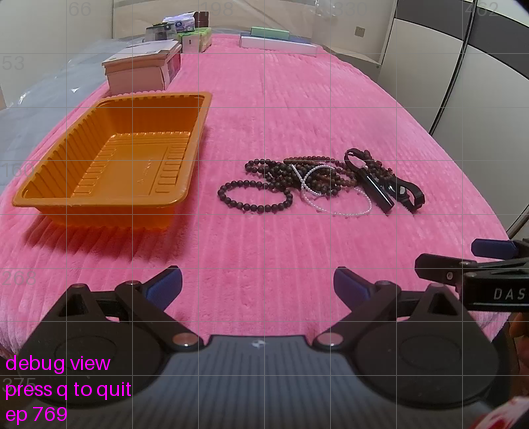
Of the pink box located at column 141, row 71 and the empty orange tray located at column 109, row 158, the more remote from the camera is the pink box.
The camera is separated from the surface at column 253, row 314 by 7.8 inches.
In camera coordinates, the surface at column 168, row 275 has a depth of 4.8 inches.
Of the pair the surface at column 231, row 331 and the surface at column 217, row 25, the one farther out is the surface at column 217, row 25.
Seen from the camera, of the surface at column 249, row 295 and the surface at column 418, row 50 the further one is the surface at column 418, row 50.
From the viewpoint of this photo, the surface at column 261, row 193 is 12.0 inches away.
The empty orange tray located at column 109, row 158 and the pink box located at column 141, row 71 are 11.7 inches apart.
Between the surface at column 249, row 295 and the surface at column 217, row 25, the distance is 76.9 inches.
